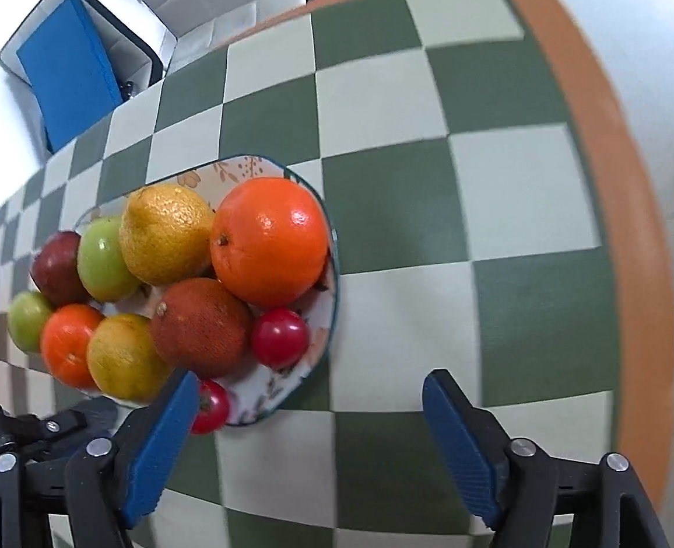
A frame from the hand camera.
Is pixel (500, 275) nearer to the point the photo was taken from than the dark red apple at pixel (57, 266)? yes
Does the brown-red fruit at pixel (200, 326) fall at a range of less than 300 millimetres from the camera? yes
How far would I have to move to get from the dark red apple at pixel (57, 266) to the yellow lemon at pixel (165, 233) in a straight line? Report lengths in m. Straight line: 0.120 metres.
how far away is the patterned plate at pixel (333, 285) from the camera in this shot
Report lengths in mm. Roughly 168 millimetres.
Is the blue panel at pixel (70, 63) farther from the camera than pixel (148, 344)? yes
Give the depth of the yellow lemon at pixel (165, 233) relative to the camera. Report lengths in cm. About 17.0 centimetres.
